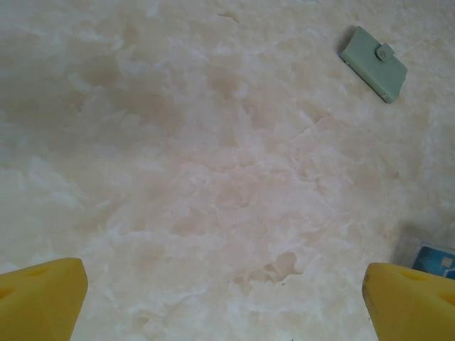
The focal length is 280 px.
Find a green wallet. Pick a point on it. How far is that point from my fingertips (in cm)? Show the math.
Where the fingertips would meet: pixel (225, 274), depth ≈ 9.4 cm
Green wallet: pixel (368, 57), depth ≈ 40.1 cm
Forward = object depth - fingertip depth = 40.1 - 9.4 = 30.7 cm
Right of the fingertips ≈ 21.0 cm
Down from the fingertips ≈ -20.2 cm
Distance = √(forward² + right² + down²) = √(30.7² + 21.0² + (-20.2)²) = 42.3 cm
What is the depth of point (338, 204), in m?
0.340
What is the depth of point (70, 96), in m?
0.266
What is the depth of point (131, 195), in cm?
26.3
